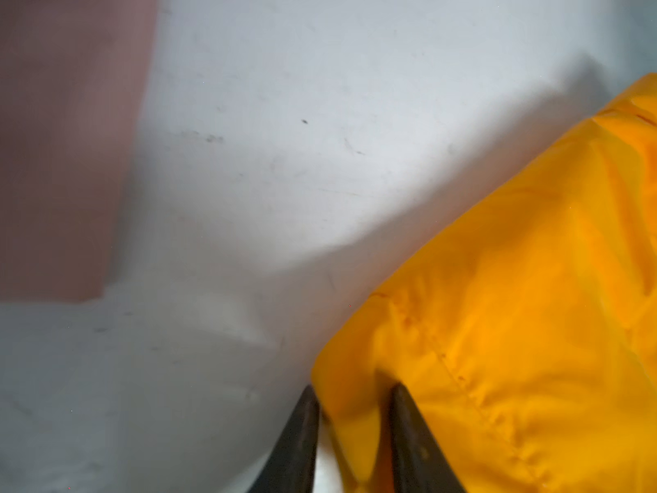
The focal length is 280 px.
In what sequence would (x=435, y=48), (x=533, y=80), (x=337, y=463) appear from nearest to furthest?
(x=337, y=463)
(x=435, y=48)
(x=533, y=80)

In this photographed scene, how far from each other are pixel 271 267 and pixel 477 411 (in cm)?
8.3

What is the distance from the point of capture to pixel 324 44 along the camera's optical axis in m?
0.097

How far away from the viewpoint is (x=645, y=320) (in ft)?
0.390

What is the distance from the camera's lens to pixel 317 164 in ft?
0.318

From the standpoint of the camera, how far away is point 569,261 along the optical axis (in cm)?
9.9

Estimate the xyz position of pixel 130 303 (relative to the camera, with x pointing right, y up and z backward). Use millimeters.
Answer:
(-52, -14, -78)

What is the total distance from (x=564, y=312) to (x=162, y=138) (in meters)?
0.147

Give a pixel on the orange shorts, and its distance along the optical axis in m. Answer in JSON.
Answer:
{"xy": [558, 319], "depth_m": 0.100}

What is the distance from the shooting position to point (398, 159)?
11.1cm

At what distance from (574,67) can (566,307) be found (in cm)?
16.9

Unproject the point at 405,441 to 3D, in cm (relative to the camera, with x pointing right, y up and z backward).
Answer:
(1.9, -4.4, -6.7)

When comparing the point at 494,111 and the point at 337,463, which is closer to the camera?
the point at 337,463

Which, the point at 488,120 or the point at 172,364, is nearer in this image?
the point at 172,364

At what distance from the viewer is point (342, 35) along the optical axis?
0.327ft

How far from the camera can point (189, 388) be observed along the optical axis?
85 mm

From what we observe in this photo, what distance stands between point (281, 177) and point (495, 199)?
8.7cm

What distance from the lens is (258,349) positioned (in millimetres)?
93
